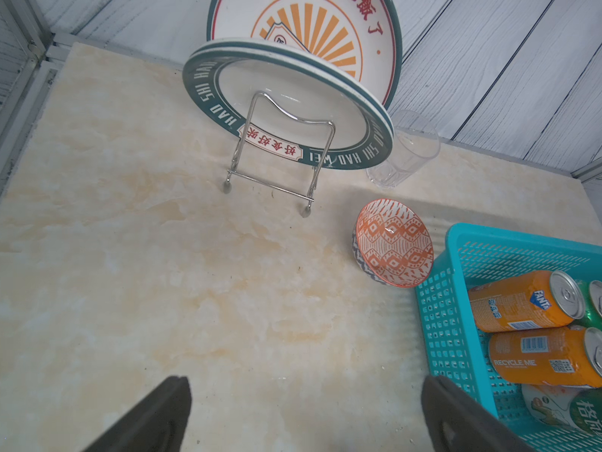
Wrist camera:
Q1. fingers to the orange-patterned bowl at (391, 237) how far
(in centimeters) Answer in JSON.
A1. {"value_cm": 31.2}

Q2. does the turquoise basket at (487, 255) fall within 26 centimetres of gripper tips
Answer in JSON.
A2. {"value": false}

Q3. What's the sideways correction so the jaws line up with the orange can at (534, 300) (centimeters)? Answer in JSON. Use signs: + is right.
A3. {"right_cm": 28.0}

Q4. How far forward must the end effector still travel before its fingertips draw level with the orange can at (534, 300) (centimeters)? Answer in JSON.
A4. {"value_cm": 17.3}

